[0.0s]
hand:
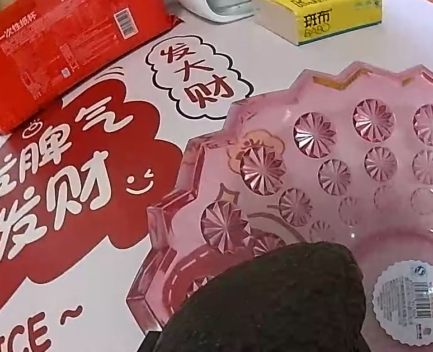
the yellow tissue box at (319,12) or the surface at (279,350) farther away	the yellow tissue box at (319,12)
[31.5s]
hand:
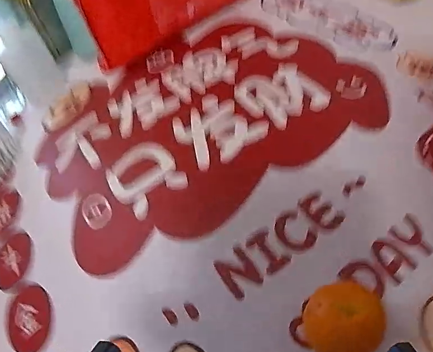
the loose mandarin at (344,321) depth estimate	14.8 centimetres
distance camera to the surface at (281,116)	29.4 centimetres
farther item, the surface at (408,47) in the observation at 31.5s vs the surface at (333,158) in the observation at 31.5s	the surface at (408,47) in the observation at 31.5s
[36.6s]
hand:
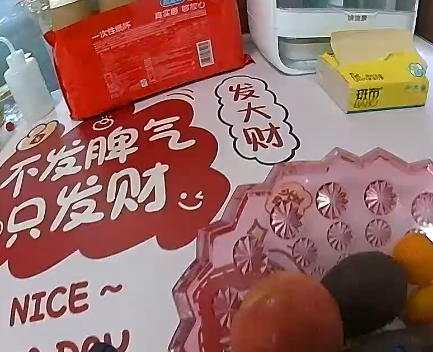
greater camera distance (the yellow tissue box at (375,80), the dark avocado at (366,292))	the yellow tissue box
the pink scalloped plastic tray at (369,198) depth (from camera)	26.2 centimetres
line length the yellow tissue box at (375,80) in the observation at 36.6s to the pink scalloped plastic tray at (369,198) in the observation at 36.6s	21.1 centimetres
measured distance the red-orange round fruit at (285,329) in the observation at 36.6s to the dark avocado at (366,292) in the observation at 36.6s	7.3 centimetres
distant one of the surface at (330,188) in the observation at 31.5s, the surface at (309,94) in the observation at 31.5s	the surface at (309,94) in the observation at 31.5s
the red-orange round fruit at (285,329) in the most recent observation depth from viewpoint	15.4 centimetres
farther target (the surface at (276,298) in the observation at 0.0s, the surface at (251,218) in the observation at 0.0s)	the surface at (251,218) in the observation at 0.0s
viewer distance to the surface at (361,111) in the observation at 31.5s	27.9 centimetres
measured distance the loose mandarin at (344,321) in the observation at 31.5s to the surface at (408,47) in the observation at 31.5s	32.8 centimetres
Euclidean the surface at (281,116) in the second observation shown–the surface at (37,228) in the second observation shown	24.0 centimetres
